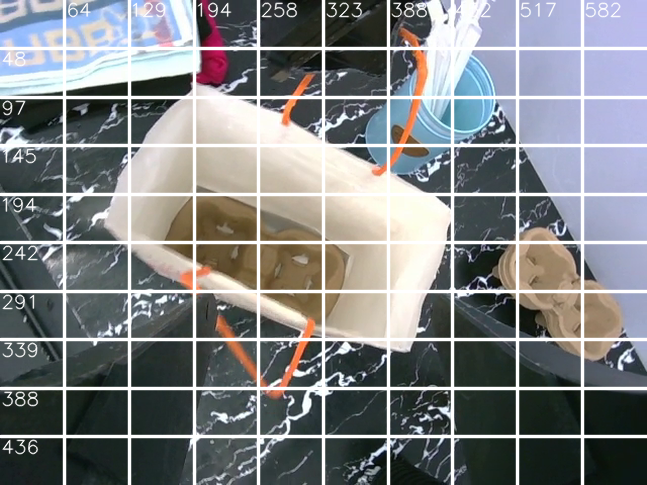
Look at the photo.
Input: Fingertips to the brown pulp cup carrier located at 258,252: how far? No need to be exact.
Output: around 341 mm
